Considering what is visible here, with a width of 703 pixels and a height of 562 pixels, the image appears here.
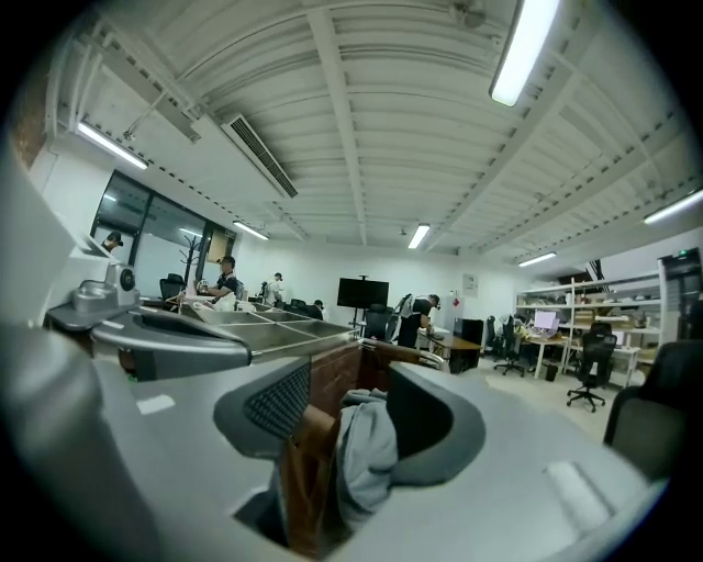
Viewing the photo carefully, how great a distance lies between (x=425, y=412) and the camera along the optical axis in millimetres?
60

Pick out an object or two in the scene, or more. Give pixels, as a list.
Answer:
- grey cloth (365, 451)
